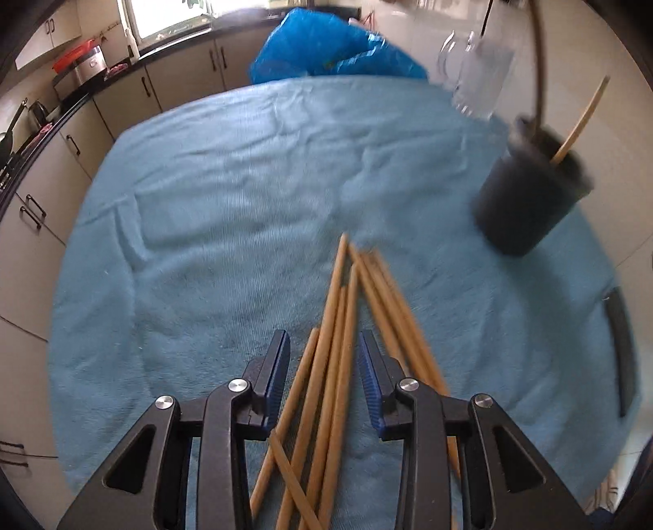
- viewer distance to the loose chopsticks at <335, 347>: 14.1cm
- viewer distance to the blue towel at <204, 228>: 18.2cm
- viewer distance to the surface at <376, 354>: 9.5cm
